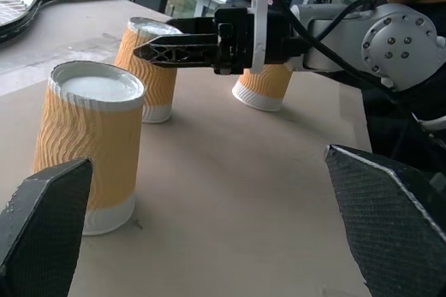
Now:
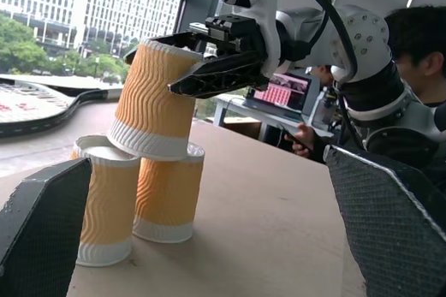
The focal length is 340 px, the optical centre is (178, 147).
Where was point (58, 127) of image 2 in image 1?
[18, 37]
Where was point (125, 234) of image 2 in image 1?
[128, 191]
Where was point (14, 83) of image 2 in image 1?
out of view
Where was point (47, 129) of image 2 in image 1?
[4, 41]
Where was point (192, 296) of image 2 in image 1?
[216, 263]
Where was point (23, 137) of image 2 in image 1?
out of view
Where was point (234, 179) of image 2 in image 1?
[234, 98]
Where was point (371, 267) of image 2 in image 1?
on the gripper
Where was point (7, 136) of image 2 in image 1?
out of view
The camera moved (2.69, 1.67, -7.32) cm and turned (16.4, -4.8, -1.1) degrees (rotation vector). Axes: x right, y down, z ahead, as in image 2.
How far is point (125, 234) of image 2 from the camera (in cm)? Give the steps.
In image 1: (128, 191)
Lens distortion: small
With the camera's turn undone = (128, 191) rotated by (-16.4, 4.8, 1.1) degrees = (152, 295)
Shift in y = 295 - 234 = 61 px
Pixels from centre = 295 - 147 = 148 px
Depth = (focal length * move down - pixels from centre * move ahead) / shift = (340 * 1.67 - 148 * (-7.32)) / 61 = (567.8 - (-1083.36)) / 61 = 1651.16 / 61 = 27.1 cm
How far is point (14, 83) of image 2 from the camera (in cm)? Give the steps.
In image 1: out of view, so can't triangulate
Depth by eye ~ 62.5 cm
